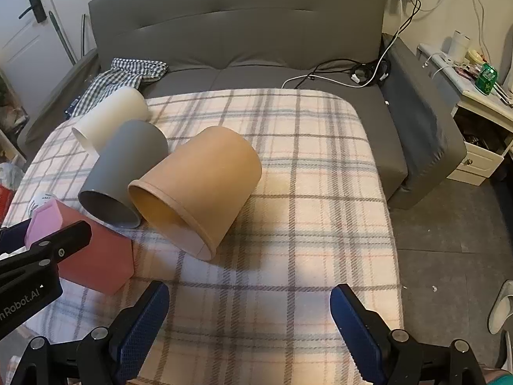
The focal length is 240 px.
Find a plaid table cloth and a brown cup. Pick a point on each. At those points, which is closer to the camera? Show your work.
Plaid table cloth: at (249, 332), depth ≈ 18.0 cm
Brown cup: at (192, 196), depth ≈ 15.6 cm
Depths: 15.6 < 18.0
Closer to the camera: brown cup
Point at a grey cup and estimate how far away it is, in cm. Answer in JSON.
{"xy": [138, 144], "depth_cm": 21.2}
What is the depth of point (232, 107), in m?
0.320
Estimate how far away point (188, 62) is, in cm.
77.6
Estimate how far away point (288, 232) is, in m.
0.221
